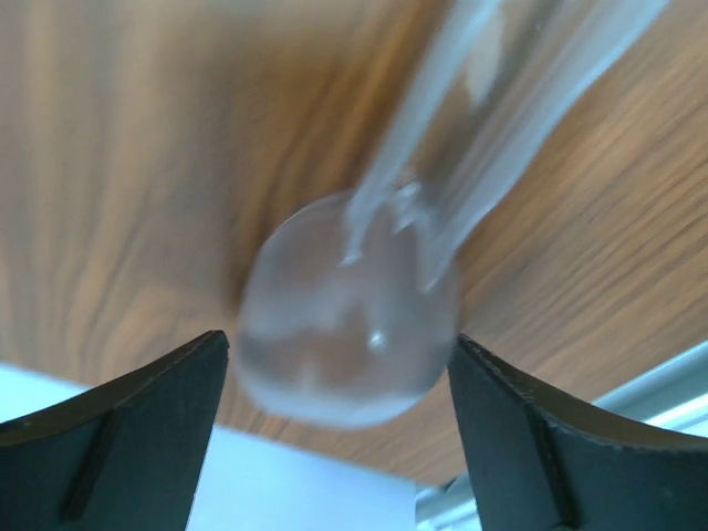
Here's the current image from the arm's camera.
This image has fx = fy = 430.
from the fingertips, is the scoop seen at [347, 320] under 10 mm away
No.
